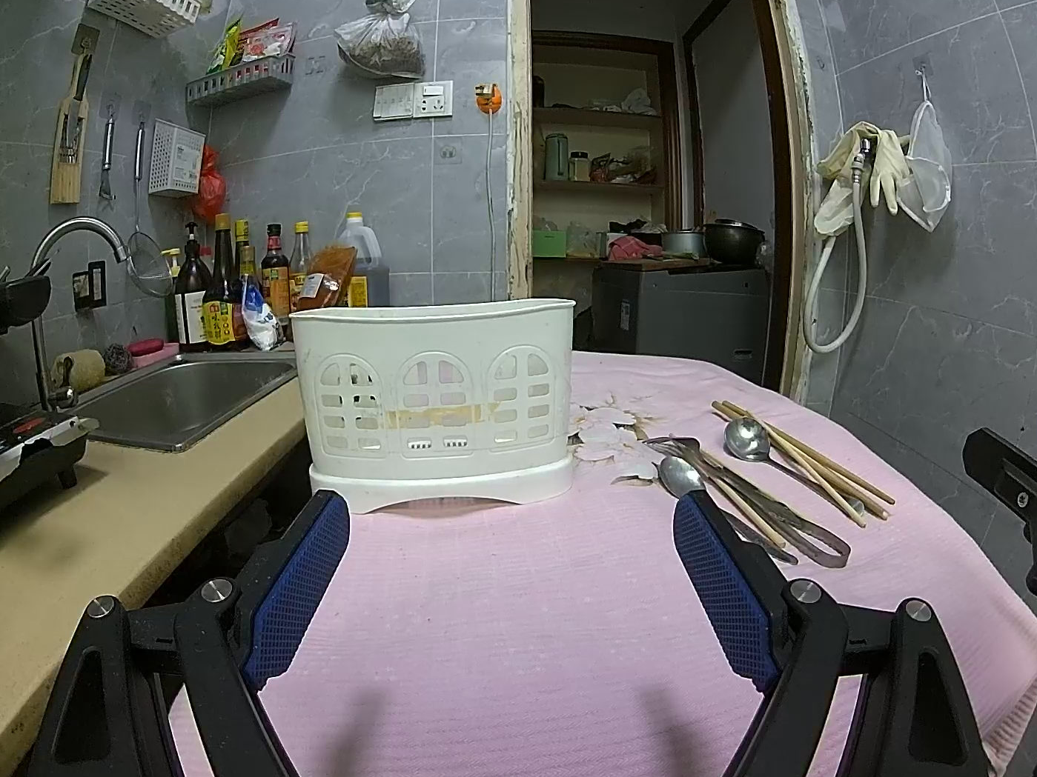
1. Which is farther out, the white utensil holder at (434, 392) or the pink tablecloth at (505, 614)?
The white utensil holder.
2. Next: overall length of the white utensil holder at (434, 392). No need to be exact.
176 mm.
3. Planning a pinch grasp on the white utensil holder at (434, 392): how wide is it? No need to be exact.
119 mm.
